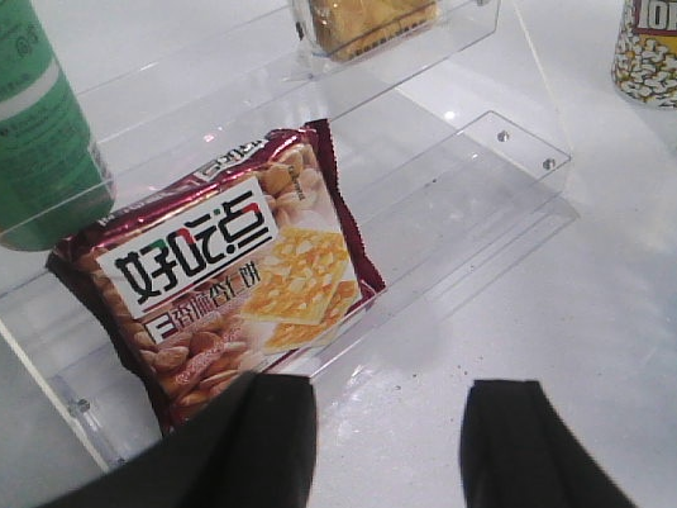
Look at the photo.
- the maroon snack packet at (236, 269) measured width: 13 centimetres
